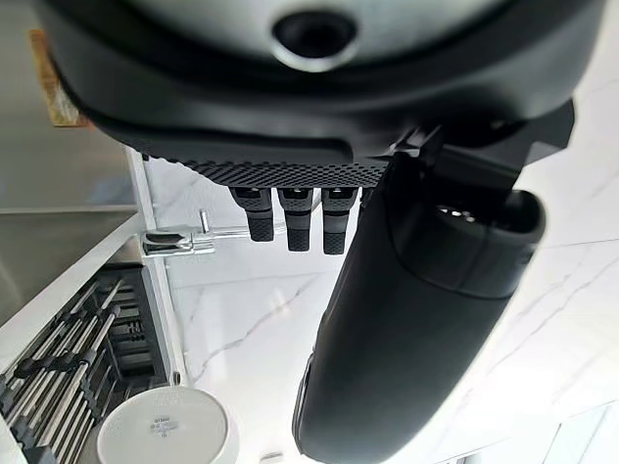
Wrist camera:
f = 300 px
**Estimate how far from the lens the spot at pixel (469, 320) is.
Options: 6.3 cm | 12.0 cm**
6.3 cm

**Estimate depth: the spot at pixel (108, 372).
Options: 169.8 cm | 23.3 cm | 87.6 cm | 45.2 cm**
45.2 cm

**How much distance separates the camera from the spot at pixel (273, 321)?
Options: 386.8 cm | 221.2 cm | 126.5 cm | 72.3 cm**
72.3 cm

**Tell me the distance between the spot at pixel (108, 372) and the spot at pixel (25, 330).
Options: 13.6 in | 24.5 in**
13.6 in

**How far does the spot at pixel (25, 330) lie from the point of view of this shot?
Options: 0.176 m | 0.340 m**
0.176 m

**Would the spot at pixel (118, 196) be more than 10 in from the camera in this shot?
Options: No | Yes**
Yes

